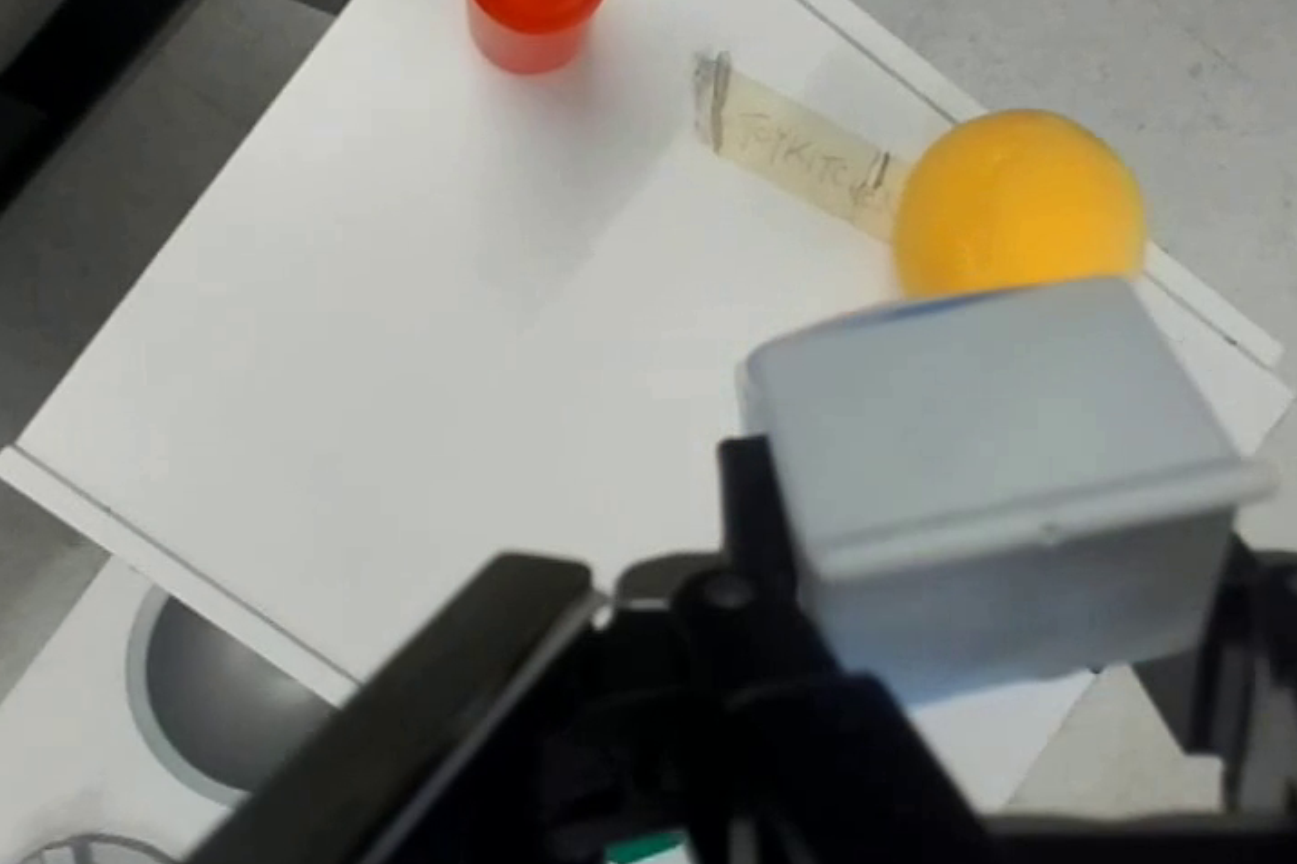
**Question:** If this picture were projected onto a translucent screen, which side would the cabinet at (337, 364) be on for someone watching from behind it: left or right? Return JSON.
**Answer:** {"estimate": "right"}

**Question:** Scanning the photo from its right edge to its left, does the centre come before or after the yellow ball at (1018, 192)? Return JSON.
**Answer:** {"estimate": "after"}

